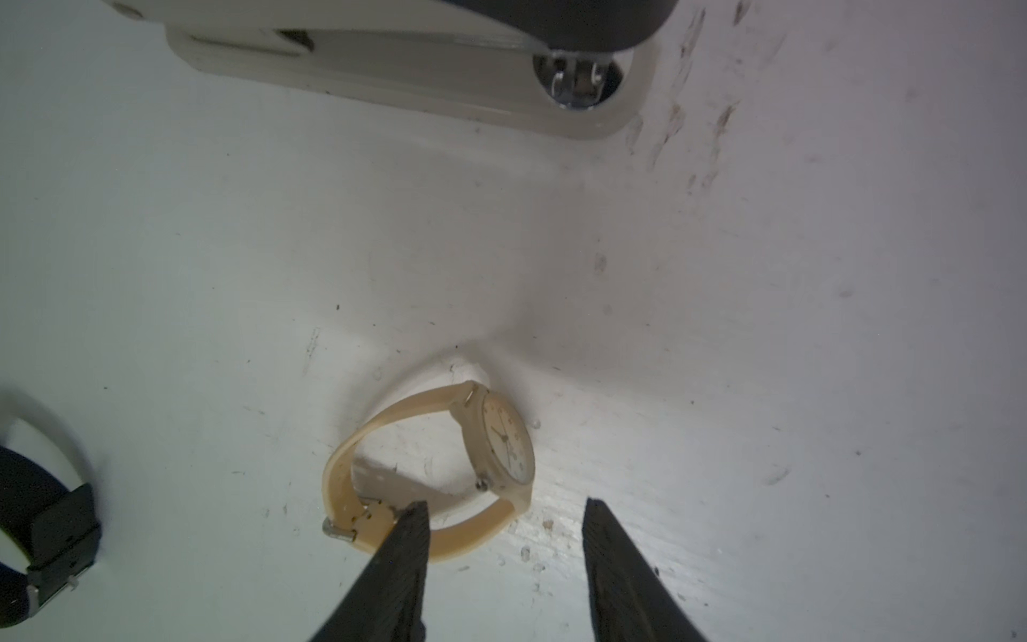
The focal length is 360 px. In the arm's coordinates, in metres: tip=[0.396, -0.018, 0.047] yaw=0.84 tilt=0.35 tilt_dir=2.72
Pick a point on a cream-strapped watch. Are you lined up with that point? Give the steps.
Cream-strapped watch: pixel (497, 442)
Going straight down, the gripper lands at: (511, 499)
Gap right in the picture ~ -0.005 m
Gap up in the picture ~ 0.013 m
Picture right, in the arm's axes = (cos(yaw), sin(yaw)) = (cos(0.84), sin(0.84)) = (0.667, 0.745)
Picture up, in the arm's axes = (-sin(yaw), cos(yaw)) = (-0.745, 0.667)
Move = gap right * picture right + gap up * picture up = -0.005 * (0.667, 0.745) + 0.013 * (-0.745, 0.667) = (-0.013, 0.005) m
New position = tip + move = (0.396, -0.018) + (-0.013, 0.005) = (0.383, -0.013) m
Distance to move = sqrt((-0.013)**2 + 0.005**2) = 0.014 m
Lined up (within 0.02 m)? 0.014 < 0.02, so yes
